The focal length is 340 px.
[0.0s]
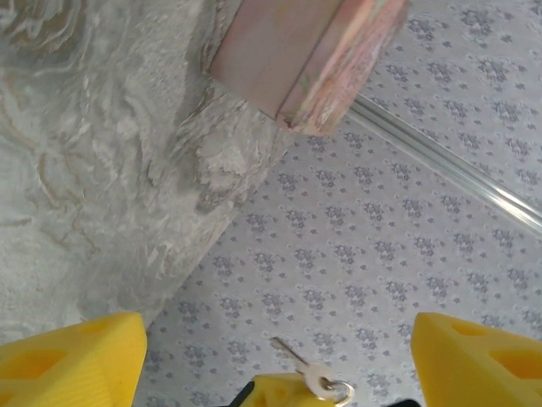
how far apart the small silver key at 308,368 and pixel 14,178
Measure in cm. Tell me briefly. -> roughly 18.4 centimetres
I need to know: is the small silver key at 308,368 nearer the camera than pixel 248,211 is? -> yep
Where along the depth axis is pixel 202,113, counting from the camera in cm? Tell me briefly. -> Somewhere near 32.2 centimetres.
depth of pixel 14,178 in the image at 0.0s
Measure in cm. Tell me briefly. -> That's 18.8 centimetres.
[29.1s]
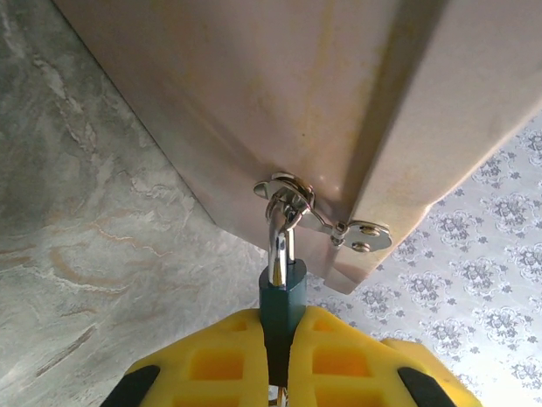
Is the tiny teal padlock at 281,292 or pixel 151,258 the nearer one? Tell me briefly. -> The tiny teal padlock at 281,292, I think.
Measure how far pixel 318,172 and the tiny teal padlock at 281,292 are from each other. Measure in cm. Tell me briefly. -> It's about 2.8 centimetres.
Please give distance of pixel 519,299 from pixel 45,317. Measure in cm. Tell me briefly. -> It comes to 66.4 centimetres.
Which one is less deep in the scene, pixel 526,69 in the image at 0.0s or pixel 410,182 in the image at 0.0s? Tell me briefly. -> Pixel 526,69 in the image at 0.0s, I think.
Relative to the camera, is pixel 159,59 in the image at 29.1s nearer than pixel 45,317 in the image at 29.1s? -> yep
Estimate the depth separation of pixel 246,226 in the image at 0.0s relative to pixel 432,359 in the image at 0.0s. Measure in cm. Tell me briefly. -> 67.0 centimetres behind.
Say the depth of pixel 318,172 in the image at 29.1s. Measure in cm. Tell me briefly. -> About 7.2 centimetres from the camera.
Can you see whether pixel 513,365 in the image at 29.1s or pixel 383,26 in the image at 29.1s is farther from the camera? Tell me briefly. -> My answer is pixel 513,365 in the image at 29.1s.
